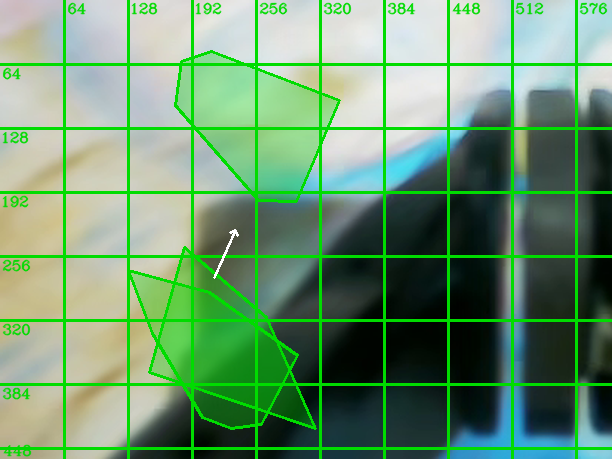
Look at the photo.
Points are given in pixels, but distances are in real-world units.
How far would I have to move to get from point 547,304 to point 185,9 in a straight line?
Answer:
about 0.10 m
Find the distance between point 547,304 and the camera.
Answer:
about 0.09 m
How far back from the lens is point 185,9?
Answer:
about 0.16 m
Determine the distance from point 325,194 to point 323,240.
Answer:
about 0.01 m
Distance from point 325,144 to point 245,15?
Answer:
about 0.03 m
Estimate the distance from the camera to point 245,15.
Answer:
about 0.16 m
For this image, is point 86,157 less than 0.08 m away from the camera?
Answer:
no
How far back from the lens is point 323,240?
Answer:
about 0.16 m
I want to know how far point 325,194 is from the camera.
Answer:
about 0.16 m
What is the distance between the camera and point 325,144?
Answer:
about 0.16 m
